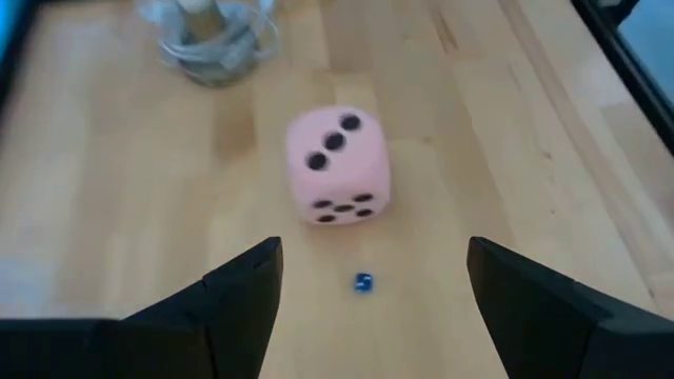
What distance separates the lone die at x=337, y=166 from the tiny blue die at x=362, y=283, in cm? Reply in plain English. Measured point to point, the lone die at x=337, y=166 and the tiny blue die at x=362, y=283 are 10.8 cm apart.
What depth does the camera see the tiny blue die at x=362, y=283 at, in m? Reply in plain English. Looking through the camera, the tiny blue die at x=362, y=283 is about 0.301 m away.
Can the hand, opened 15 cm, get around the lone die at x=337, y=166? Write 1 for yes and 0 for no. 1
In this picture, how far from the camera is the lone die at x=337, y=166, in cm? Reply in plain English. The estimated depth of the lone die at x=337, y=166 from the camera is 26.8 cm.
